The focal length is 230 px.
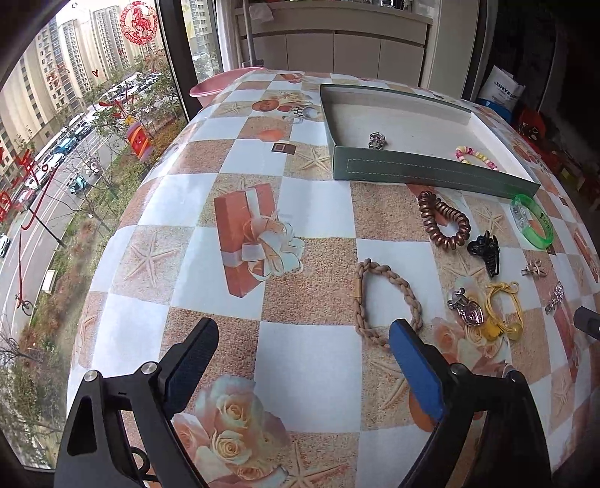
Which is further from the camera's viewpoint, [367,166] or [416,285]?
[367,166]

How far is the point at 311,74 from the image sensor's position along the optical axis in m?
0.426

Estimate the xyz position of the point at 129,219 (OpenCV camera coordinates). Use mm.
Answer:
(-167, -36, 176)

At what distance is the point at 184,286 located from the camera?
0.472 feet

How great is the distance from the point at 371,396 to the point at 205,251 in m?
0.148

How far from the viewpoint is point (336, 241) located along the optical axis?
0.170 m

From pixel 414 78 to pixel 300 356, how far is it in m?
1.710

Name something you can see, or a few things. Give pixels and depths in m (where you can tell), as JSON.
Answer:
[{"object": "pink basin", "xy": [214, 88]}, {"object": "green bangle", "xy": [533, 225]}, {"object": "silver charm", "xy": [376, 140], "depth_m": 0.231}, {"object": "bead bracelet", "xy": [476, 158]}, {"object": "green tray", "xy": [431, 169], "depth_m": 0.184}]

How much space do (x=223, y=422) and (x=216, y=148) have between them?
0.840 feet

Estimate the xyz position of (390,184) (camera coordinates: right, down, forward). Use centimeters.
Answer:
(8.5, -7.0, 20.5)

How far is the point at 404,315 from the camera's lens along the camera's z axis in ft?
0.454

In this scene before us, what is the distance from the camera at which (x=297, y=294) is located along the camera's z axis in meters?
0.148

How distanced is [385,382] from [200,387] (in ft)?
0.361

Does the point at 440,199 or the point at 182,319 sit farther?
the point at 440,199

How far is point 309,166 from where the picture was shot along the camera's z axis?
0.217m

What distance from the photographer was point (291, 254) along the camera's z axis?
0.164 meters

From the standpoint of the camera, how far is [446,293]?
144 millimetres

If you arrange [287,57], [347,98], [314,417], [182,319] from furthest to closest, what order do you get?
[287,57], [347,98], [182,319], [314,417]
